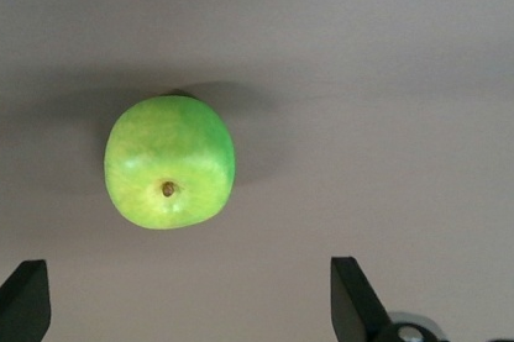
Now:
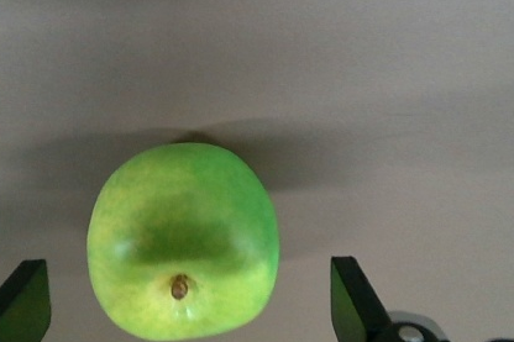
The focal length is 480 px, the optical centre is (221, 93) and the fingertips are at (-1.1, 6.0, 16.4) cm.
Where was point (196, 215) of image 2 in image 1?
[182, 140]
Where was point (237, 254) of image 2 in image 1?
[208, 167]
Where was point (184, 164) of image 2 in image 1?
[174, 108]
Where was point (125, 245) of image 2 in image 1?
[134, 158]
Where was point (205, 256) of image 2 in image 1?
[187, 167]
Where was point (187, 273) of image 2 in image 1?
[174, 179]
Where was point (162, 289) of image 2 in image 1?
[157, 190]
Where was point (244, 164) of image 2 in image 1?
[213, 111]
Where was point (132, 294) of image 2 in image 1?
[137, 191]
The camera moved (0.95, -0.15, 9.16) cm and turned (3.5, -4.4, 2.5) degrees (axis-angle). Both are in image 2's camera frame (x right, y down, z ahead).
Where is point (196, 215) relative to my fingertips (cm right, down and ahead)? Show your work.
Match in image 1: (182, 140)
Lens distortion: small
With the camera's turn undone = (182, 140) rotated by (-3.5, 4.4, -2.5) degrees = (222, 170)
Shift in y = 170 − 215 = -45 px
Pixels from centre = 170 − 93 = 77 px
Depth = (focal length × move down − pixels from centre × move ahead) ÷ shift = (480 × (-0.15) − 77 × 9.16) ÷ (-45) = (-72 − 705.32) ÷ (-45) = -777.32 ÷ (-45) = 17.3 cm
Right of the camera = (x − centre x) × depth ÷ focal length = (196 − 221) × 17.3 ÷ 480 = -0.9 cm
Down from the camera = (y − centre y) × depth ÷ focal length = (215 − 93) × 17.3 ÷ 480 = 4.4 cm
From the fingertips = (right, down, depth) − fingertips = (-0.9, 4.4, 17.3) − (-1.1, 6.0, 16.4) = (0.2, -1.6, 0.9) cm
If I closed now, would that point be between the fingertips? maybe
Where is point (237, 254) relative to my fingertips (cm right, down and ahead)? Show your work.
Match in image 1: (208, 167)
Lens distortion: small
With the camera's turn undone = (208, 167) rotated by (-3.5, 4.4, -2.5) degrees = (249, 197)
Shift in y = 197 − 254 = -57 px
Pixels from centre = 197 − 93 = 104 px
Depth = (focal length × move down − pixels from centre × move ahead) ÷ shift = (480 × (-0.15) − 104 × 9.16) ÷ (-57) = (-72 − 952.64) ÷ (-57) = -1024.64 ÷ (-57) = 18.0 cm
Right of the camera = (x − centre x) × depth ÷ focal length = (237 − 221) × 18.0 ÷ 480 = 0.6 cm
Down from the camera = (y − centre y) × depth ÷ focal length = (254 − 93) × 18.0 ÷ 480 = 6.0 cm
From the fingertips = (right, down, depth) − fingertips = (0.6, 6.0, 18.0) − (-1.1, 6.0, 16.4) = (1.7, 0.0, 1.6) cm
If I closed now, would that point be between the fingertips? maybe
